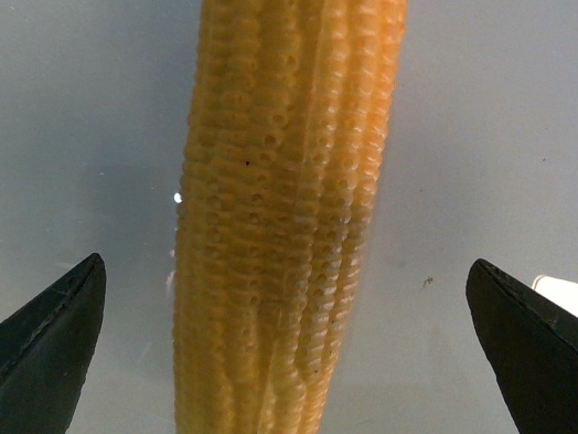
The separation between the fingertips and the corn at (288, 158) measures 28 millimetres.
